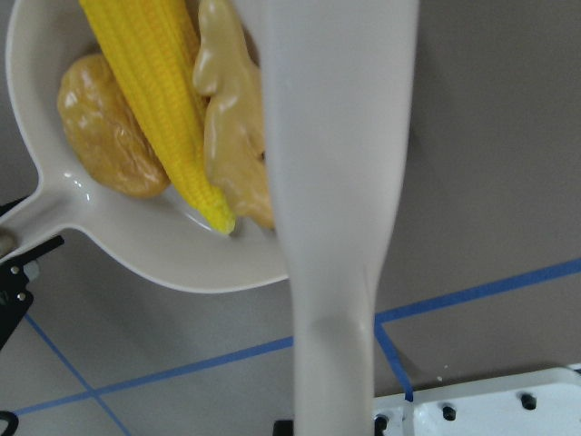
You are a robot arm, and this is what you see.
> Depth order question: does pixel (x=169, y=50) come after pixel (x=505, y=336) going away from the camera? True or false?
false
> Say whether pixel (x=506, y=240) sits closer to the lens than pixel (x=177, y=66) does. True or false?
false
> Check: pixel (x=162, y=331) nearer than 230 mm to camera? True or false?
false
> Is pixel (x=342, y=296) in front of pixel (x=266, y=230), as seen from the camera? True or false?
true
